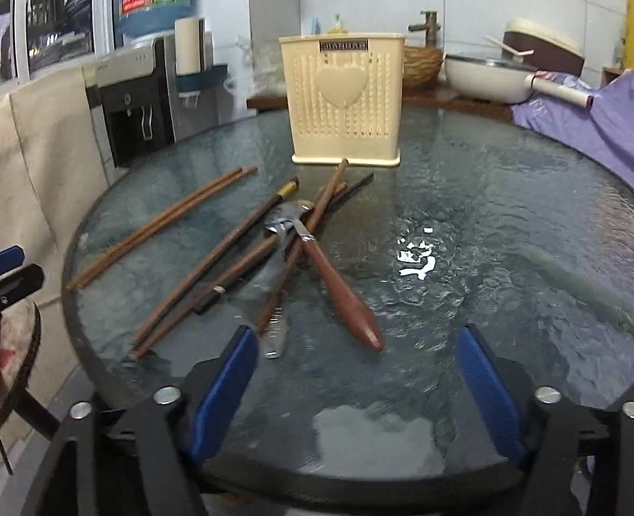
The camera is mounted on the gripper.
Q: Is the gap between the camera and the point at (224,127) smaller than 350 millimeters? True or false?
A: False
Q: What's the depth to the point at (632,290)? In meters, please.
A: 0.167
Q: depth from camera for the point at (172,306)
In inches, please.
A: 8.1
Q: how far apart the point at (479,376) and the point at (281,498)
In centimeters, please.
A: 9.3
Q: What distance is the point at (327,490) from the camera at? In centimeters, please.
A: 10.9
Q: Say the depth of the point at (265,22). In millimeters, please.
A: 914
